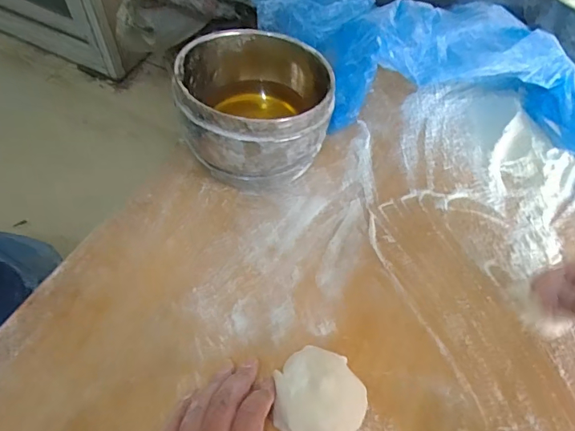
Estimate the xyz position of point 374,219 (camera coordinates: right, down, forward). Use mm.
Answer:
(92, 4, 498)

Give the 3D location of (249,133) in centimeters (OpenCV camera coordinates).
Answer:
(-3.4, -7.4, 42.7)

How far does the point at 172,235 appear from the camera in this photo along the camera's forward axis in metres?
0.48

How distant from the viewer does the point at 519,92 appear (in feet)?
1.94

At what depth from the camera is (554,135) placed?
0.54 m

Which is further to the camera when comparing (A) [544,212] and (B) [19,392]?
(A) [544,212]

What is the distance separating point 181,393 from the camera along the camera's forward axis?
0.41 m

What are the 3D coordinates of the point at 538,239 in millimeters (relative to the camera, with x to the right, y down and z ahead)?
(261, 25, 488)

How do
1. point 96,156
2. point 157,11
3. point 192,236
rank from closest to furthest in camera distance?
1. point 192,236
2. point 157,11
3. point 96,156

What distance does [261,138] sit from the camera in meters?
0.43

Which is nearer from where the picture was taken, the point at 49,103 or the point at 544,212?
the point at 544,212

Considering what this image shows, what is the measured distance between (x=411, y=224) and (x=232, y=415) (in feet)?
0.86

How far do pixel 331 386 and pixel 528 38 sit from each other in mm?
419

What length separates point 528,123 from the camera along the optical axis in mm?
560

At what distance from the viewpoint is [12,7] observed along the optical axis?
1156 mm

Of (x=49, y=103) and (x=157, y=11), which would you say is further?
(x=49, y=103)

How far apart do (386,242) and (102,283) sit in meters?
0.28

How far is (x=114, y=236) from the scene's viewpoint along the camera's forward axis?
0.48 m

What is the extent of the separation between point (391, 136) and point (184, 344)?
0.33 meters

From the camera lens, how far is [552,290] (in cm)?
39.3

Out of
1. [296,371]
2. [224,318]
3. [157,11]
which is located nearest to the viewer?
[296,371]

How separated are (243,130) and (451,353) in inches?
10.80

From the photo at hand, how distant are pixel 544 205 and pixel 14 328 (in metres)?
0.54
